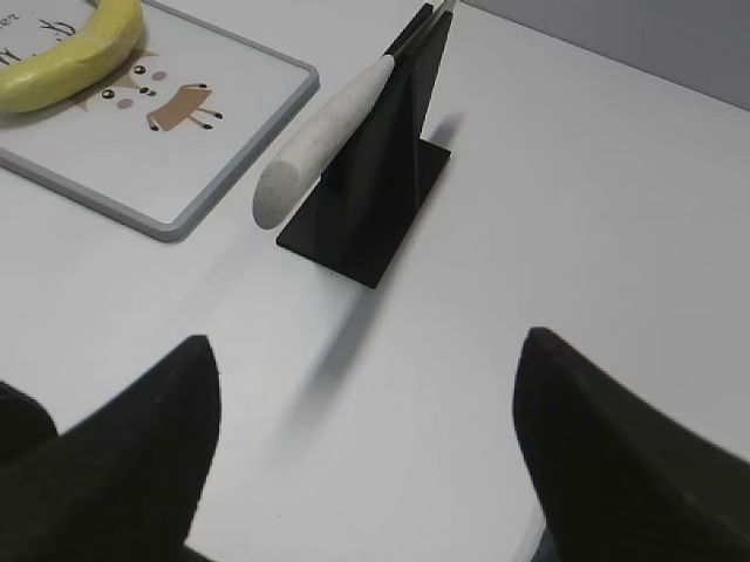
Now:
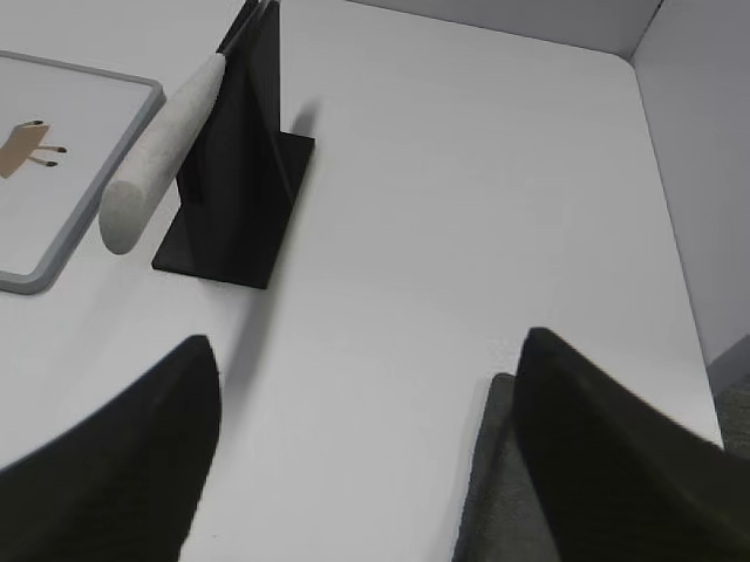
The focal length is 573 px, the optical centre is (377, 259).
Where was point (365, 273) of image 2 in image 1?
[474, 295]
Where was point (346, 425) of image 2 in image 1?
[426, 443]
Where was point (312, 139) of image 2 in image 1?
[448, 152]
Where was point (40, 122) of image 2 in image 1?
[204, 86]
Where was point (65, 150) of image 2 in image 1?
[221, 116]
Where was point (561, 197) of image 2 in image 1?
[699, 264]
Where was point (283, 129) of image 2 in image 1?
[422, 137]
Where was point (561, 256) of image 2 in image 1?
[686, 328]
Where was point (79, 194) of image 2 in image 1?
[225, 160]
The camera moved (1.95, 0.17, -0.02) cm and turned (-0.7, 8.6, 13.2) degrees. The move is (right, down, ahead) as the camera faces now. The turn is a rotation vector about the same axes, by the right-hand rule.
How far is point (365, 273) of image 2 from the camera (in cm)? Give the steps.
Match in image 1: (474, 295)
Lens distortion: small
Corrected for the turn = (474, 295) rotated by (0.7, -8.6, -13.2) degrees = (393, 275)
Shift in x = 393 - 365 = 28 px
Pixels from centre = 393 - 377 = 16 px
Depth = (focal length * move right - pixels from centre * move ahead) / shift = (573 * 1.95 - 16 * (-0.02)) / 28 = (1117.35 - (-0.32)) / 28 = 1117.67 / 28 = 39.9 cm
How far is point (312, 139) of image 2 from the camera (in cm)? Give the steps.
Match in image 1: (448, 152)
Lens distortion: small
Corrected for the turn = (448, 152) rotated by (0.7, -8.6, -13.2) degrees = (335, 142)
Shift in x = 335 - 312 = 23 px
Pixels from centre = 335 - 377 = -42 px
Depth = (focal length * move right - pixels from centre * move ahead) / shift = (573 * 1.95 - (-42) * (-0.02)) / 23 = (1117.35 - 0.84) / 23 = 1116.51 / 23 = 48.5 cm
